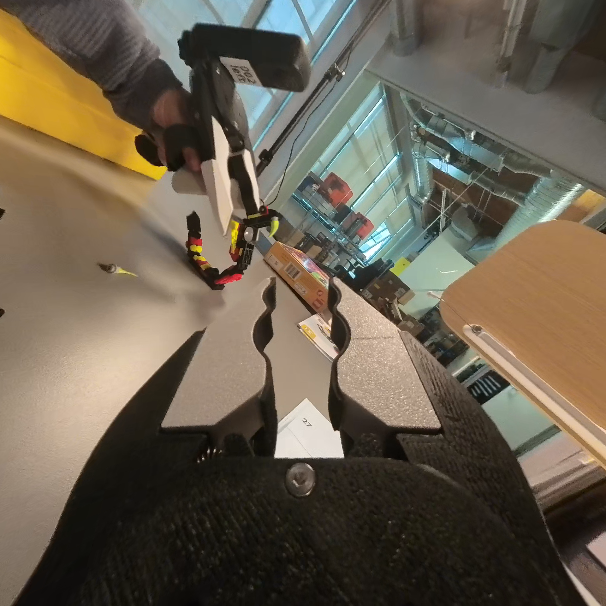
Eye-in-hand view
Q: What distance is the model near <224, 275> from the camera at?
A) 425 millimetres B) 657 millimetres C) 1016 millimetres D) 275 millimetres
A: D) 275 millimetres
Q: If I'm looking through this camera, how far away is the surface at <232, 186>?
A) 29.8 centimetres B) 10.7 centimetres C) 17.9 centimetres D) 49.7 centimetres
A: A) 29.8 centimetres
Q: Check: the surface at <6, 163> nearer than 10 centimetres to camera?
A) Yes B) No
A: B) No
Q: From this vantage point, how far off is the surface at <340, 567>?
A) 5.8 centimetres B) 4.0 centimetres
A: B) 4.0 centimetres
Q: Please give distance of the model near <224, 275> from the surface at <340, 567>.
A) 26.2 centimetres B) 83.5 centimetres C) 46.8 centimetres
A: A) 26.2 centimetres
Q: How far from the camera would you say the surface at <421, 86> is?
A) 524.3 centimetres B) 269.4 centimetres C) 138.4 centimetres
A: B) 269.4 centimetres
